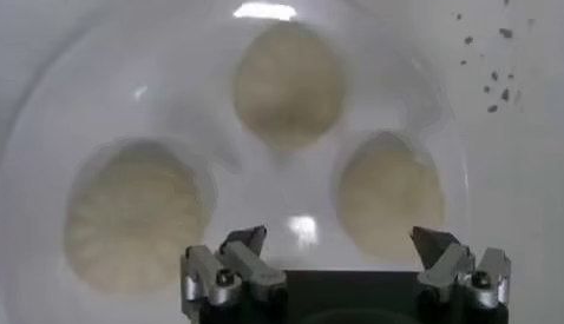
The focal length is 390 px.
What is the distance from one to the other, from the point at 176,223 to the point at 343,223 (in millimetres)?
121

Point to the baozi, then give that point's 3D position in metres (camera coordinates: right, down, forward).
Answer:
[289, 84], at (0.006, -0.057, 0.281)

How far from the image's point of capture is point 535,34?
12.67 inches

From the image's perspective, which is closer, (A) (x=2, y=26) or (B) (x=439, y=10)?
(A) (x=2, y=26)

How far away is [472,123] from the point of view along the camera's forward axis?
1.037ft

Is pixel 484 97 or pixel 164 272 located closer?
pixel 164 272

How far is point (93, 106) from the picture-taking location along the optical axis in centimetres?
25.7

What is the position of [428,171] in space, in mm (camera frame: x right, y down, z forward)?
(118, 8, 299)

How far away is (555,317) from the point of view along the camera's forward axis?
13.31 inches

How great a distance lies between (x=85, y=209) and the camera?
26.4 cm

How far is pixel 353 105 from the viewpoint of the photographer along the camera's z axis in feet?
0.95

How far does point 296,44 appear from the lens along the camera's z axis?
0.907 feet

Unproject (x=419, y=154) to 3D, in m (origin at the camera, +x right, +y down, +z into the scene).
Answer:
(0.109, -0.006, 0.297)

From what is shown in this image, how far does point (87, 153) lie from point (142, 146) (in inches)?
1.27

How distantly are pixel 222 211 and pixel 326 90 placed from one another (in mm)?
116

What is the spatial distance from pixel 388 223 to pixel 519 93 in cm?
17.0

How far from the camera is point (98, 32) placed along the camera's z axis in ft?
0.81

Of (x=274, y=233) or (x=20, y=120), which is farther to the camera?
(x=274, y=233)
